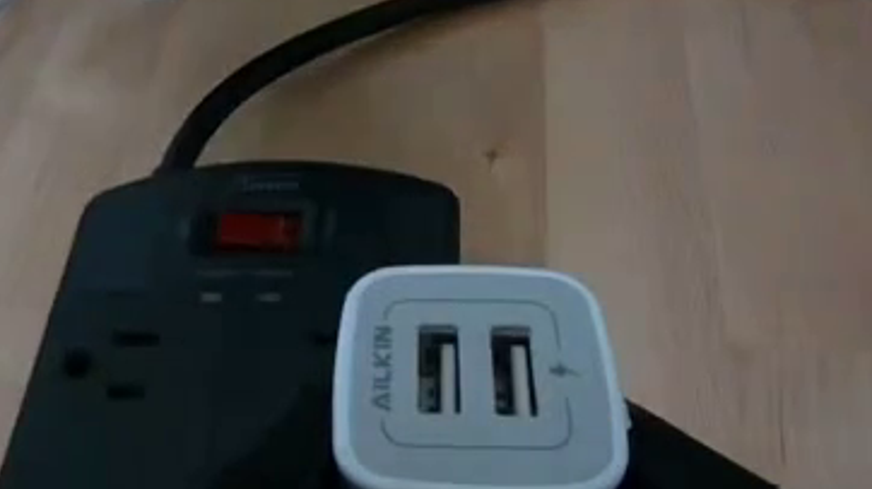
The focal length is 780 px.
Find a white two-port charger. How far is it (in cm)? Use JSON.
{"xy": [478, 415], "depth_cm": 8.4}
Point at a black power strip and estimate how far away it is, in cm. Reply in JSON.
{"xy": [184, 331], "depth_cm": 17.2}
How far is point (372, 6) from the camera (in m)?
0.262
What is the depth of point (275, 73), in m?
0.245
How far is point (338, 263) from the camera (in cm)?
17.8
